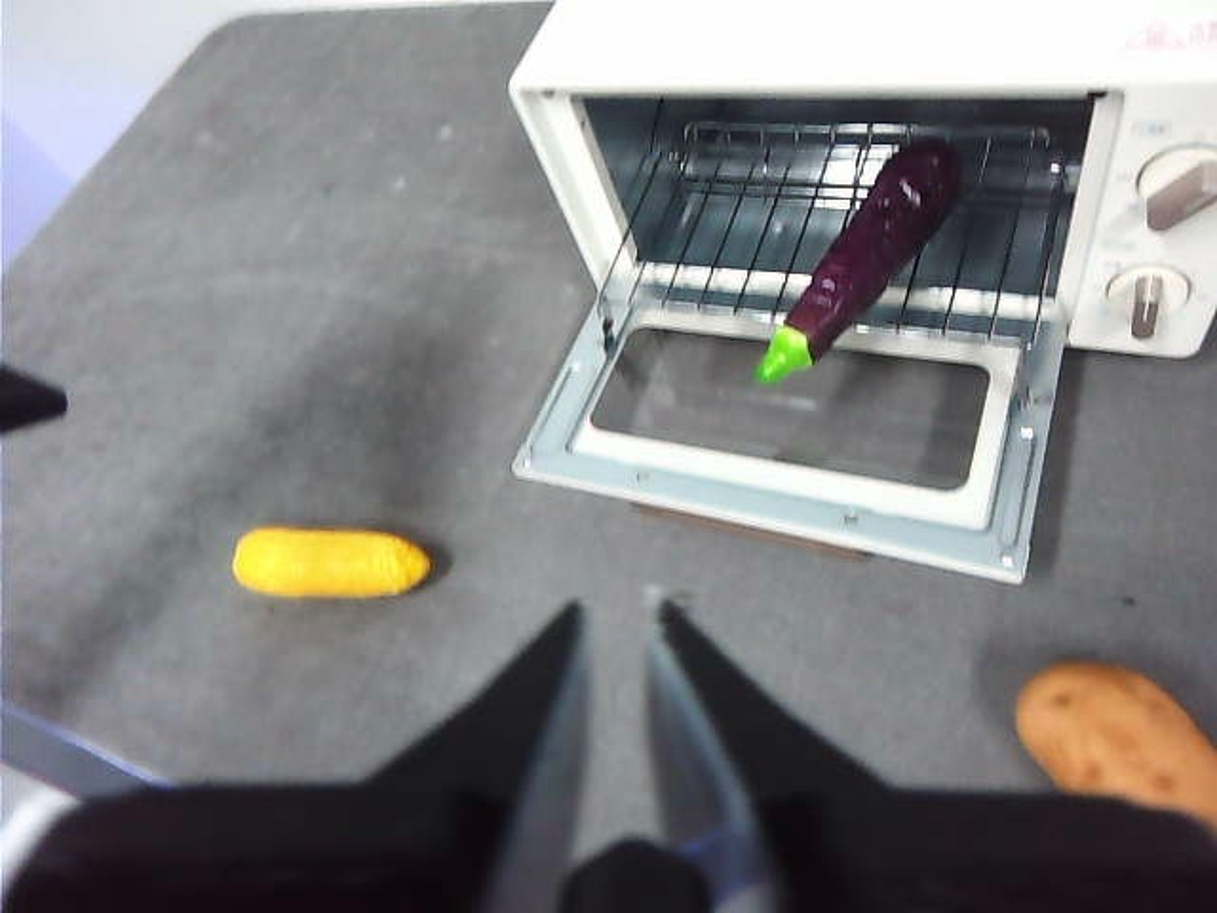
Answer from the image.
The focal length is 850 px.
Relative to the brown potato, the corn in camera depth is farther.
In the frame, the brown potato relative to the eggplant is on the right.
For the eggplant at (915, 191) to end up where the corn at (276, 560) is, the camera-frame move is 366 millimeters left, 202 millimeters down and 90 millimeters forward.
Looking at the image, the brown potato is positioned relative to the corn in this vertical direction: down.
